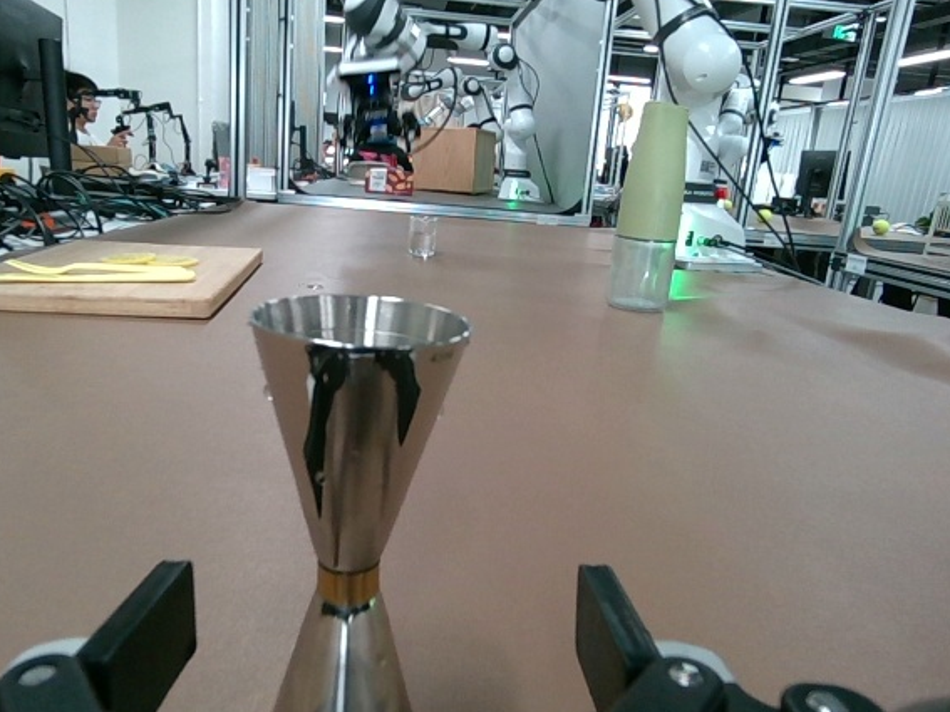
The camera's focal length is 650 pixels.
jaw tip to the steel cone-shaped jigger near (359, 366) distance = 7 cm.
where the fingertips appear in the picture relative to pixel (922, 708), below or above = Above.
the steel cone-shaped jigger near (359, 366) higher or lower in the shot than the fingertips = Higher.
